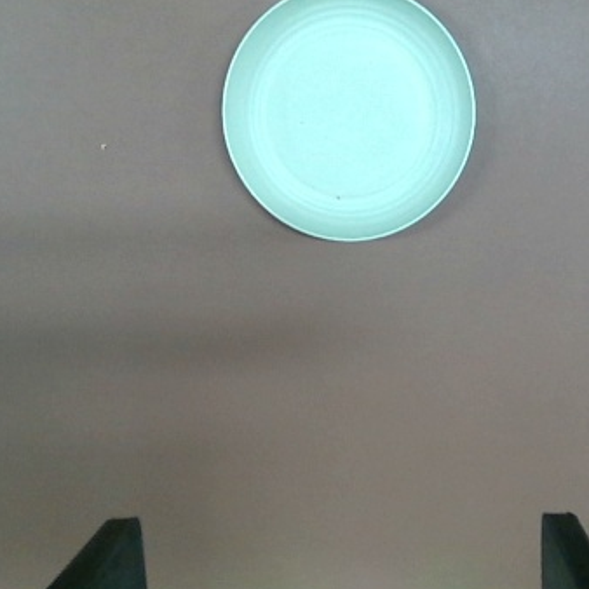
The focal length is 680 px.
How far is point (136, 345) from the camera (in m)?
0.668
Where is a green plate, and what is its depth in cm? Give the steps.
Location: (351, 103)
Edges: (223, 111), (474, 111)
Span in the image = 474 - 223 = 251 px
Physical span ~ 22.7 cm
Depth = focal length * physical span / span in the image = 680 * 22.7 / 251 = 61.5 cm
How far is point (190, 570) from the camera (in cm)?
72.6
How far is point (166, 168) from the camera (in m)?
0.629
